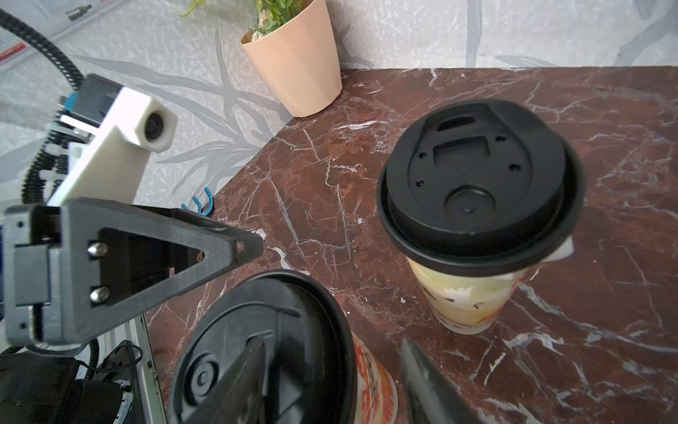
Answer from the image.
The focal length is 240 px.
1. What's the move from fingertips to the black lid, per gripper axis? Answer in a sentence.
In the end effector's own frame, reaching the black lid takes a move of 0.063 metres right, 0.052 metres up and 0.037 metres forward.
